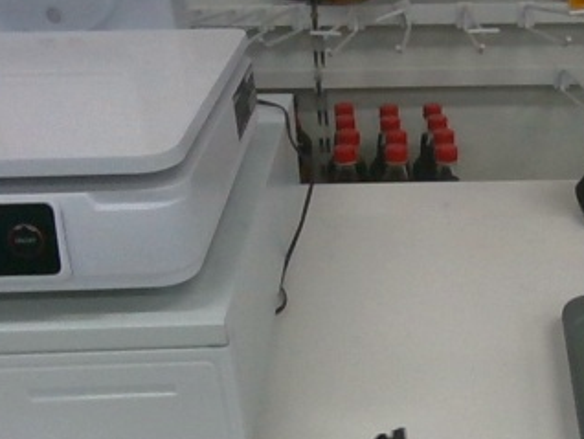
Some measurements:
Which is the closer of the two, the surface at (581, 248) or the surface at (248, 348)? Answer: the surface at (248, 348)
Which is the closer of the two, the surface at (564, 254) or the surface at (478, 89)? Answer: the surface at (564, 254)
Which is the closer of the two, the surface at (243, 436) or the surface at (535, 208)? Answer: the surface at (243, 436)
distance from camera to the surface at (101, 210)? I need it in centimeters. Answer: 37.4 centimeters
